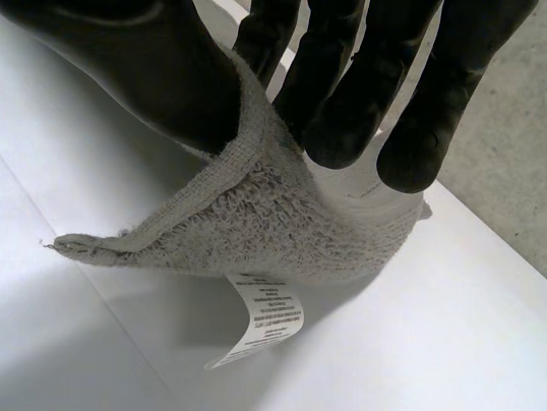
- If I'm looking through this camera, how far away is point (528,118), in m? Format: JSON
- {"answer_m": 0.52}
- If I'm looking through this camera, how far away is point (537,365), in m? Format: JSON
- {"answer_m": 0.38}
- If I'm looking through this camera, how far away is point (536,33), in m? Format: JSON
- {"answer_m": 0.50}
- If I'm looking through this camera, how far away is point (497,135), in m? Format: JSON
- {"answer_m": 0.54}
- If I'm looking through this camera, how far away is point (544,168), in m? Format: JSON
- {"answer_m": 0.52}
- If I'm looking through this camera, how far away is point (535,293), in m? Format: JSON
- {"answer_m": 0.49}
